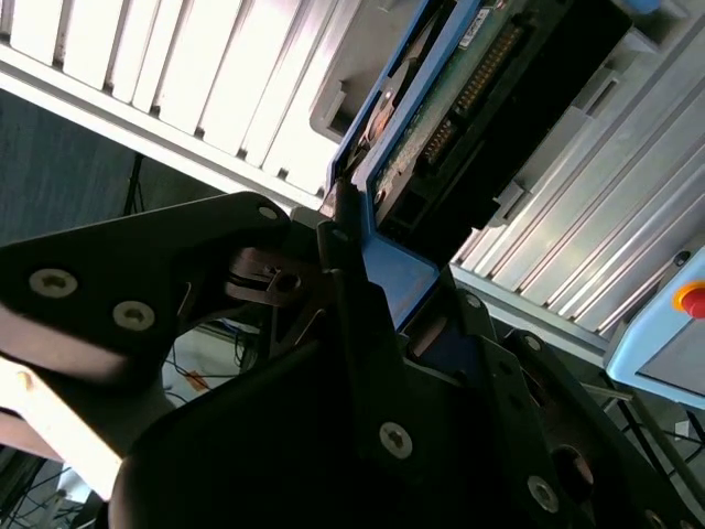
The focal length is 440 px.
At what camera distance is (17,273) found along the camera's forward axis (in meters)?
0.066

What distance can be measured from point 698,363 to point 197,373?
134.5 centimetres

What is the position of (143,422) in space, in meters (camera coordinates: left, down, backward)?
(0.032, 0.024, -0.066)

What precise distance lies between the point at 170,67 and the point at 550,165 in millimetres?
337

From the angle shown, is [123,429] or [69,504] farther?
[69,504]

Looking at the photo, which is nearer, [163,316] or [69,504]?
[163,316]

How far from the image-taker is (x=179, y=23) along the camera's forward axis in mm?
335

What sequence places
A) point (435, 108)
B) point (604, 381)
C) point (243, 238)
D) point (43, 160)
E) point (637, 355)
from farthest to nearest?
point (604, 381) > point (43, 160) > point (637, 355) > point (435, 108) > point (243, 238)

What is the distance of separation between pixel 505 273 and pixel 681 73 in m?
0.225

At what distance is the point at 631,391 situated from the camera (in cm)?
153.7

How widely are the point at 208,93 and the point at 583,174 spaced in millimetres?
342

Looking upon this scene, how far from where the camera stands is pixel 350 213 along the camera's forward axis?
140 millimetres

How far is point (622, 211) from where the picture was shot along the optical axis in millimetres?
421

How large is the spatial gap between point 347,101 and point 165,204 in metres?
1.058

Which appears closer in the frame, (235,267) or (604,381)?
(235,267)

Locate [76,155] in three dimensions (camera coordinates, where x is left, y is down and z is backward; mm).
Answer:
(764, -295, -1201)

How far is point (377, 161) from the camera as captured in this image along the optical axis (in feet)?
0.519

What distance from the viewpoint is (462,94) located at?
0.116 m

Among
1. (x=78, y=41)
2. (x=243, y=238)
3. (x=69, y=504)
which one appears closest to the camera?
(x=243, y=238)

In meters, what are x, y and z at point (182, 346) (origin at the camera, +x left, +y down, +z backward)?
(0.539, 0.270, -1.387)

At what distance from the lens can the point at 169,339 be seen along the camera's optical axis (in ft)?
0.229

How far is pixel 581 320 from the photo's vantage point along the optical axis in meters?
0.490

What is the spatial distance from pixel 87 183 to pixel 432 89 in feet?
4.469
